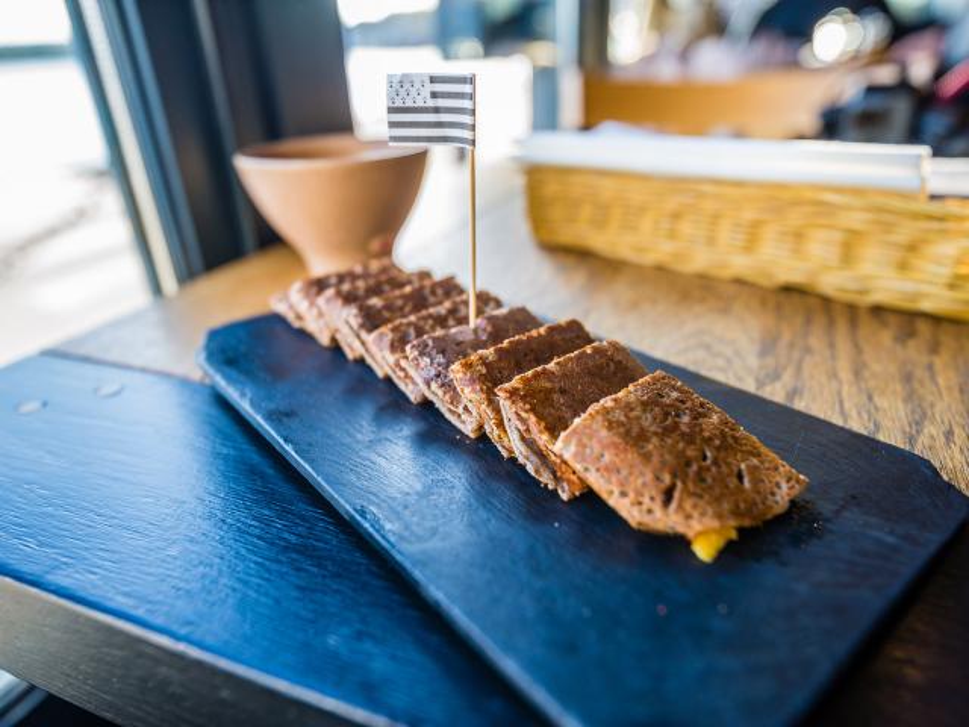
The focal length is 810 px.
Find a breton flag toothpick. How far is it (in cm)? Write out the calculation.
Position in the image: (436, 124)
Opposite edges: (421, 73), (473, 324)
Apparent size = sqrt((473 - 421)^2 + (324 - 73)^2) = 256 px
Physical size: about 7.2 cm
Depth = focal length * physical size / apparent size = 810 * 7.2 / 256 = 22.8 cm
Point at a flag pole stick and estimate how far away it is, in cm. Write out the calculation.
Position in the image: (473, 246)
Opposite edges: (471, 147), (473, 324)
Apparent size = sqrt((473 - 471)^2 + (324 - 147)^2) = 177 px
Physical size: about 5.2 cm
Depth = focal length * physical size / apparent size = 810 * 5.2 / 177 = 23.8 cm
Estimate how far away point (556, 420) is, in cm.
19.8
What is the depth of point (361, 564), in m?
0.187
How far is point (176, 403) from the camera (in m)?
0.251
